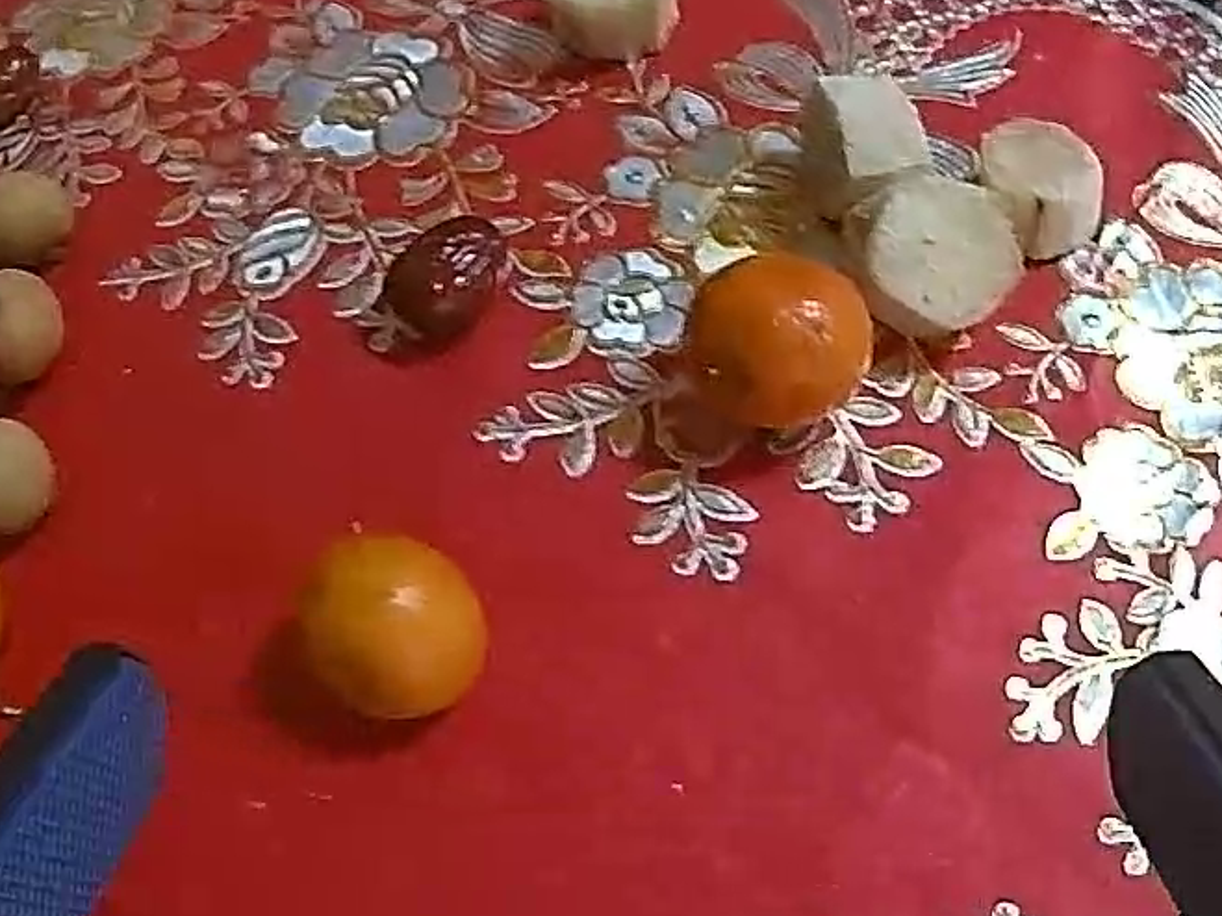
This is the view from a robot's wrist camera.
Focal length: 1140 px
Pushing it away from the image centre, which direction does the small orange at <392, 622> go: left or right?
Left
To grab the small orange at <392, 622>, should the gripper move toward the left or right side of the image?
Left
